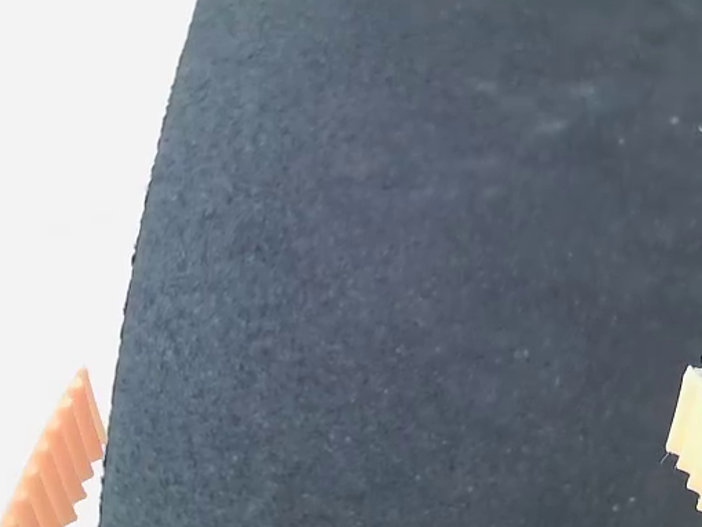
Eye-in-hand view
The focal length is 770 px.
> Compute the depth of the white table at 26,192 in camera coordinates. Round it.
44 cm
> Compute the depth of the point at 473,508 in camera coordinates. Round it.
31 cm
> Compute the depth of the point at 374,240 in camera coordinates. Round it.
37 cm
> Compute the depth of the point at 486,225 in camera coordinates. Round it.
37 cm
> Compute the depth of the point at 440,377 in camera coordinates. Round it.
34 cm
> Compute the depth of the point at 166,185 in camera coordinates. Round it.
41 cm
